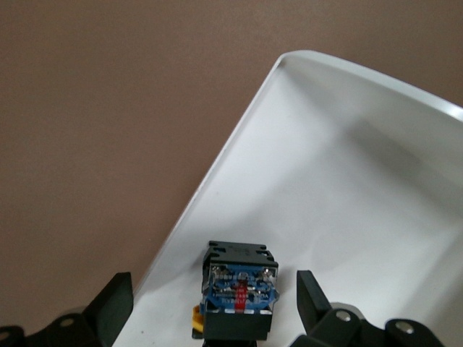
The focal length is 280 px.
the button @ (239,283) side relative to gripper (left/right):
right
